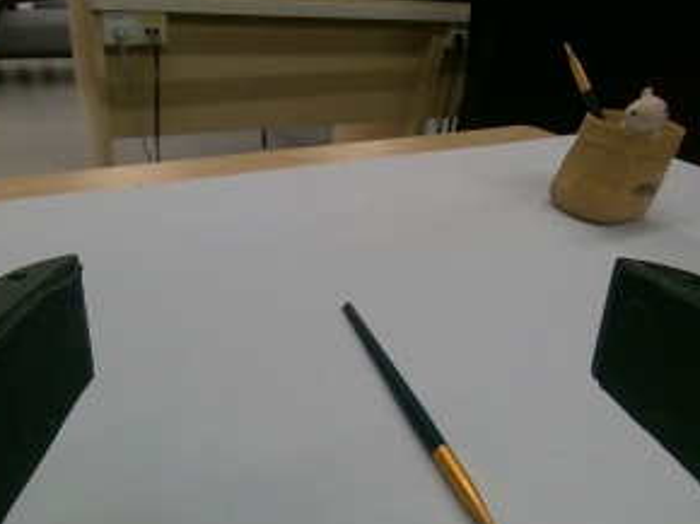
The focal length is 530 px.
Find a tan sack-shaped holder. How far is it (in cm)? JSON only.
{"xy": [616, 165], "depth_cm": 40.9}
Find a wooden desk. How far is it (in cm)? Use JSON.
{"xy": [259, 54], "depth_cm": 164.8}
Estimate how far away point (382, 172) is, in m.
0.501
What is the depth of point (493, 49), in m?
1.483
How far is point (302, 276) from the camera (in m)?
0.331
